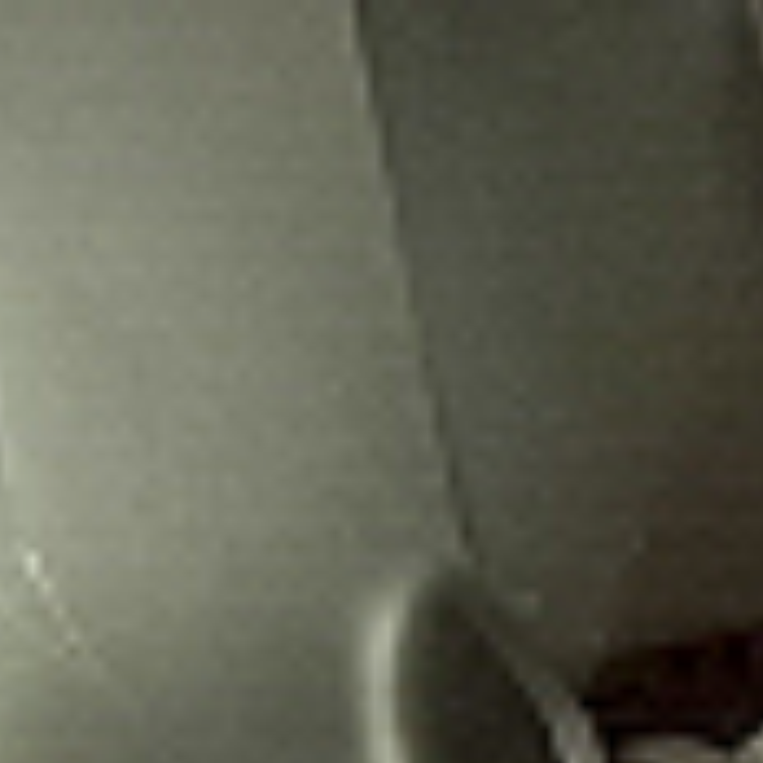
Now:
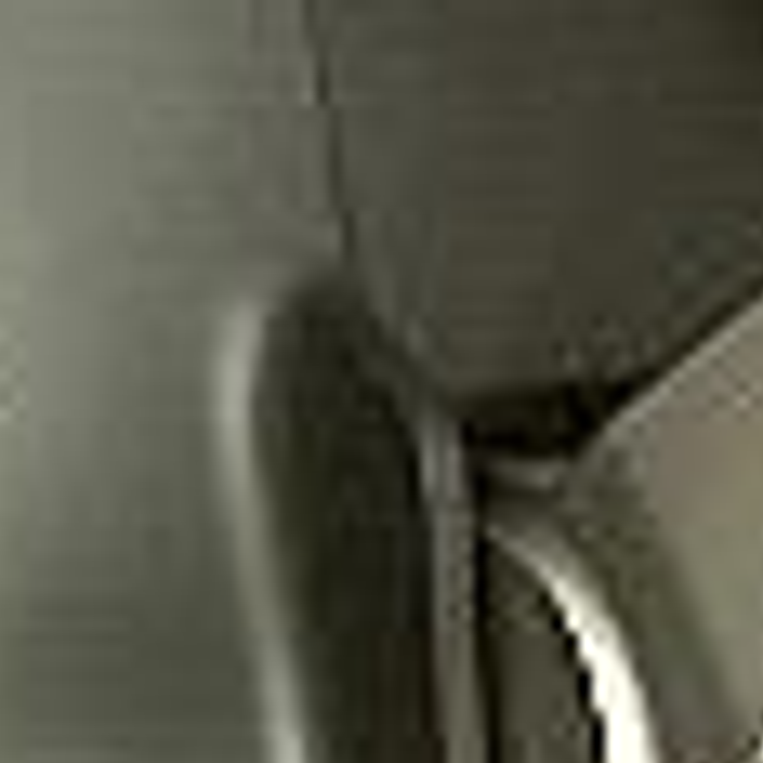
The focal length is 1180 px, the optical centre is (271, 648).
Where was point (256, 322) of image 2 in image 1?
[394, 626]
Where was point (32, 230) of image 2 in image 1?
[191, 557]
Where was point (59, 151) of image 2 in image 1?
[211, 486]
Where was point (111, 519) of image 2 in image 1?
out of view
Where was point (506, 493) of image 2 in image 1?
out of view
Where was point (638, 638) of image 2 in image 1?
out of view
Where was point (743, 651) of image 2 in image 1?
out of view
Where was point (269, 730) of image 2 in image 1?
out of view
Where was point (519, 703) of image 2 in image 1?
out of view
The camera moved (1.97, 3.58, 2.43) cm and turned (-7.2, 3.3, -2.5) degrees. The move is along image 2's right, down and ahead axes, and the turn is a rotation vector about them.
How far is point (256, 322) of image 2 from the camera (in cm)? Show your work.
Match in image 1: (394, 626)
Lens distortion: small
Without the rotation = (394, 626) rotated by (7.2, -3.3, 2.5) degrees = (331, 481)
Shift in y = 481 − 322 = 159 px
Pixels from centre = 481 − 648 = -167 px
Depth = (focal length × move down − pixels from centre × move ahead) ÷ shift = (1180 × 3.58 − (-167) × 2.43) ÷ 159 = (4224.4 − (-405.81)) ÷ 159 = 4630.21 ÷ 159 = 29.1 cm
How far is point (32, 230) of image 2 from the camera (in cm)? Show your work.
Match in image 1: (191, 557)
Lens distortion: small
Without the rotation = (191, 557) rotated by (7.2, -3.3, 2.5) degrees = (128, 400)
Shift in y = 400 − 230 = 170 px
Pixels from centre = 400 − 648 = -248 px
Depth = (focal length × move down − pixels from centre × move ahead) ÷ shift = (1180 × 3.58 − (-248) × 2.43) ÷ 170 = (4224.4 − (-602.64)) ÷ 170 = 4827.04 ÷ 170 = 28.4 cm
